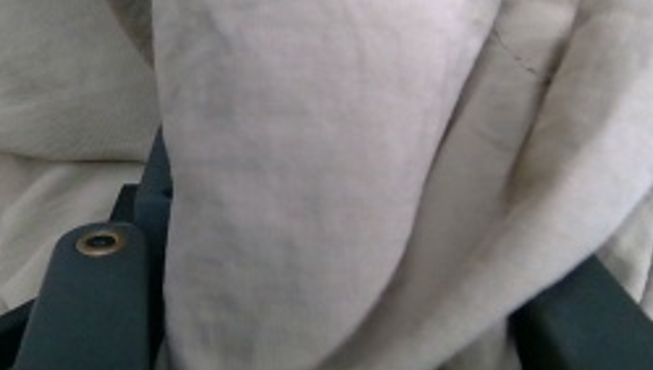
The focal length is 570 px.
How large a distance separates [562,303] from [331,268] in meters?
0.03

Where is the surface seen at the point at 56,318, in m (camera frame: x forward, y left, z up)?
(0.059, 0.029, -0.015)

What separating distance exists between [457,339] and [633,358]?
0.67 inches

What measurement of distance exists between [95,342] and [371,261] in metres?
0.03

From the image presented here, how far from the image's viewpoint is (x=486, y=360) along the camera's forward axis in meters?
0.07

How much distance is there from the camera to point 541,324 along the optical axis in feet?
0.22

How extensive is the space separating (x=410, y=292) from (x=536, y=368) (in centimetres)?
1.6

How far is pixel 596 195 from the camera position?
7.5 centimetres

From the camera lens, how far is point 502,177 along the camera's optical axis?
0.261ft

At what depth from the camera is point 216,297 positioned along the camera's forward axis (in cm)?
6.7

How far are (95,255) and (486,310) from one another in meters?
0.05

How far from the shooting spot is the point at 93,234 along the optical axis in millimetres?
76

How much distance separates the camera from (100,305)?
62mm

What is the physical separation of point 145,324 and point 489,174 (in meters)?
0.05

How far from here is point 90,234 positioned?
0.08 meters

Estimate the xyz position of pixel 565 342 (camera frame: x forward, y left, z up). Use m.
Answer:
(0.064, -0.025, -0.016)

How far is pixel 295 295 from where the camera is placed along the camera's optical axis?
2.60 inches

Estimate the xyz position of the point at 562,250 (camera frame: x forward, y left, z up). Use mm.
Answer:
(74, -28, -8)
